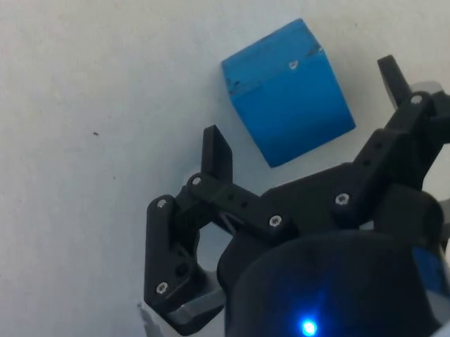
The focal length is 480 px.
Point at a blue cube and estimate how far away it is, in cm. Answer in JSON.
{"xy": [288, 101], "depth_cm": 23.5}
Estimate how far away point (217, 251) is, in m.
0.353
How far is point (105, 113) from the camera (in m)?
0.279
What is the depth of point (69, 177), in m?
0.301
